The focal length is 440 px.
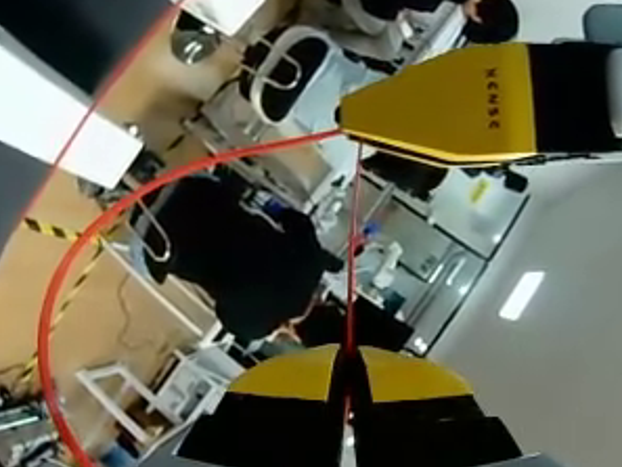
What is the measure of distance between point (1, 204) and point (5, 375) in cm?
215.3

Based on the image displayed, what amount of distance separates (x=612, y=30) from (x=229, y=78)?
226.4cm

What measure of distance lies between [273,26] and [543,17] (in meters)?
2.09

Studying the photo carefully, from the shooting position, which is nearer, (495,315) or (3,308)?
(3,308)

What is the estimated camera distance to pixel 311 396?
0.273 feet

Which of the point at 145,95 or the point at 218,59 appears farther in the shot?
the point at 218,59

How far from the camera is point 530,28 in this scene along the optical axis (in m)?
2.88

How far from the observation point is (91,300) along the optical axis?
7.601ft

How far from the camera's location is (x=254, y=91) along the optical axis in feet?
4.80

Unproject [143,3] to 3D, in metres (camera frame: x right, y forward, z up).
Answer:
(-0.201, 0.435, 0.256)

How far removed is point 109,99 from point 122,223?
0.76 metres

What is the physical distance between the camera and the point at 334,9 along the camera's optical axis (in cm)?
205.2

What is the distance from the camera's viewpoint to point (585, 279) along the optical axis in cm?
317.9

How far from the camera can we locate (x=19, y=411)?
2.00 metres

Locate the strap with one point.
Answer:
(352,254)

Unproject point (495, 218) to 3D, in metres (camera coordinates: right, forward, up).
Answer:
(2.624, 5.948, 0.153)

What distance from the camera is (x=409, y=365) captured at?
9.3 centimetres

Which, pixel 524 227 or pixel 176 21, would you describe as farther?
pixel 524 227
